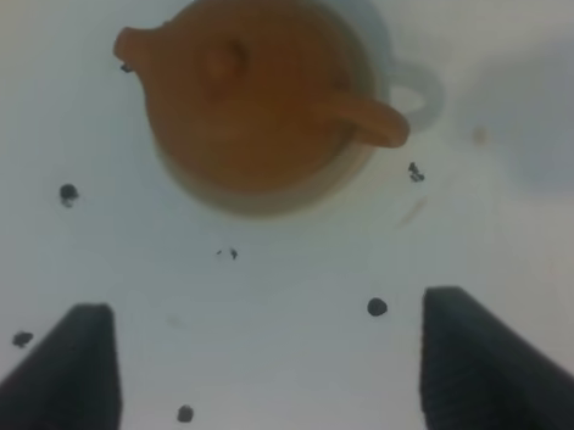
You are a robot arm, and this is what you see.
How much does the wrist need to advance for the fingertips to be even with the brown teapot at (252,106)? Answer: About 160 mm
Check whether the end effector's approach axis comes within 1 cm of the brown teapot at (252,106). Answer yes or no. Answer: No
